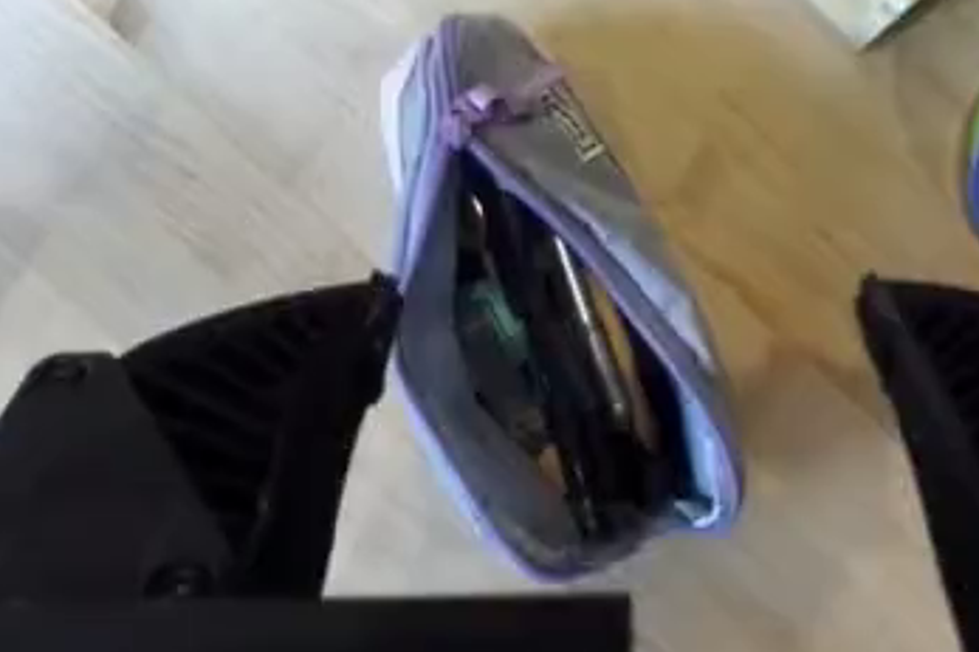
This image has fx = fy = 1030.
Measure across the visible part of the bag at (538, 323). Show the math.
Physical size: about 20.7 cm
Opposite edges: (425, 40), (629, 551)
Size in pixels = sqrt((629 - 425)^2 + (551 - 40)^2) = 550 px
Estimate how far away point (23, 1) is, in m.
0.438
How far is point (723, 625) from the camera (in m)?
0.428
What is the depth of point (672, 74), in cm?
46.1
